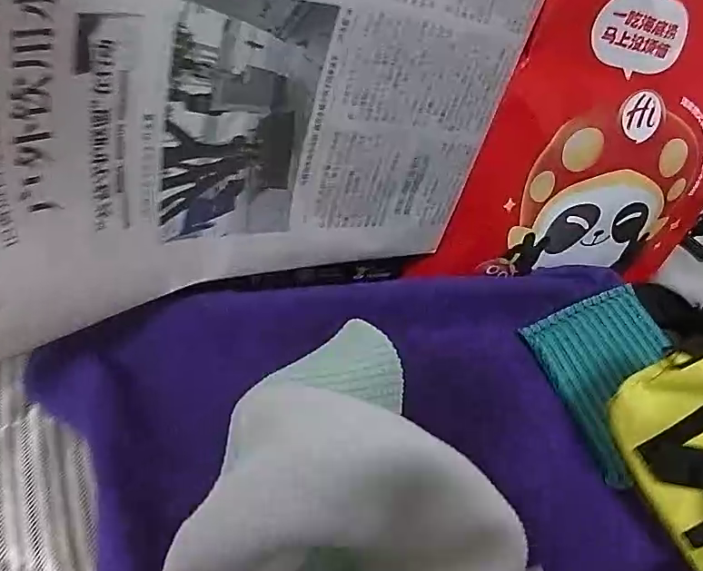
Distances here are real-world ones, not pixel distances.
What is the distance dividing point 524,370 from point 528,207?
9.7 centimetres

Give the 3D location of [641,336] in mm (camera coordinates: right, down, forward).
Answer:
(183, 29, 318)

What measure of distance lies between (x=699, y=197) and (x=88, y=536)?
441 millimetres

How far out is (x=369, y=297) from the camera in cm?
28.4

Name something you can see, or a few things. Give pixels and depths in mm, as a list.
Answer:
- limp pale grey sock (370, 500): 66 mm

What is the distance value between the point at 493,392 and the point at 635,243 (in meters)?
0.17

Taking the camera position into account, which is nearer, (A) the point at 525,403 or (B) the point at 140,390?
(B) the point at 140,390

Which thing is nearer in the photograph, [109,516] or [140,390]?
[109,516]

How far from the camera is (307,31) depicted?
0.20m

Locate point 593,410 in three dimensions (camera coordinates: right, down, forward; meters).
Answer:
(0.140, 0.070, 0.294)

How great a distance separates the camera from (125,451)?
0.19 meters

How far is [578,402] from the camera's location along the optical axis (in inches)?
11.76

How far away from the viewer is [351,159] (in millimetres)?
244

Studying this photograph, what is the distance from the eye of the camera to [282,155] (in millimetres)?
228

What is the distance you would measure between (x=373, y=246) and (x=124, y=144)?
13.7 centimetres

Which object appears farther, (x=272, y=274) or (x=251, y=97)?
(x=272, y=274)

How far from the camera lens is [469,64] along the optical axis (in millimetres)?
233

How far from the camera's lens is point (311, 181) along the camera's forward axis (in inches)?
9.51
